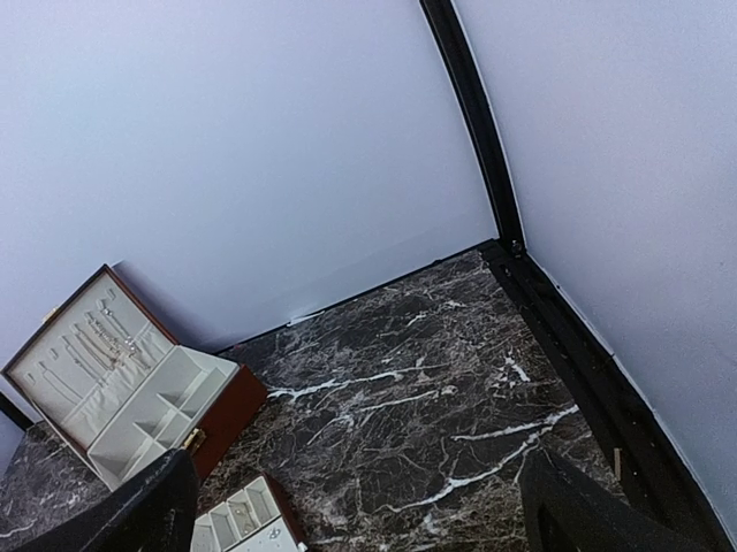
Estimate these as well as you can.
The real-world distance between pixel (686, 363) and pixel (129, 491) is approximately 325 millimetres.
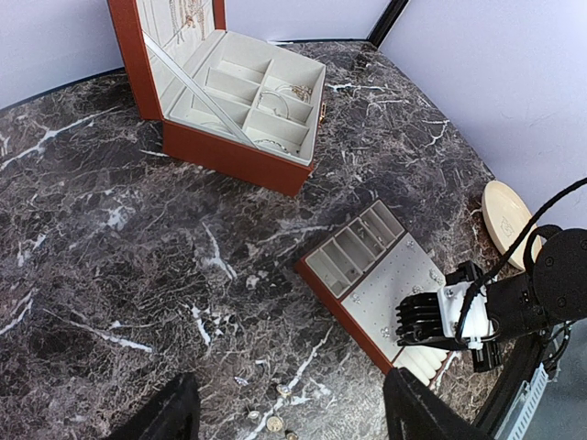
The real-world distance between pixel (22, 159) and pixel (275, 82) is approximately 392 millimetres.
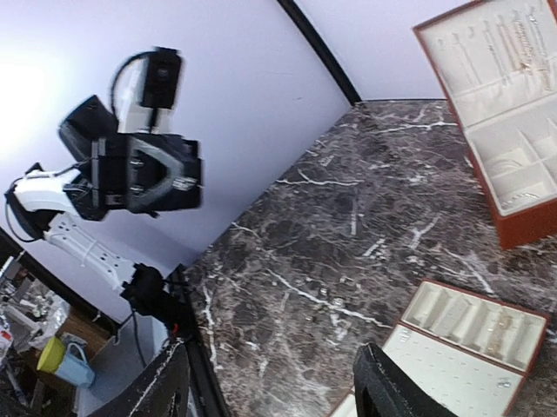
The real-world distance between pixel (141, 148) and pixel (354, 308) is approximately 316 millimetres.
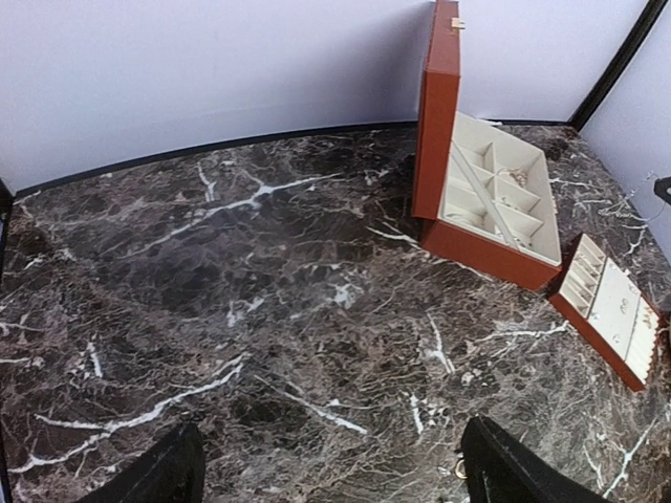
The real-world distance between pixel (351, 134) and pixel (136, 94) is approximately 304 millimetres.
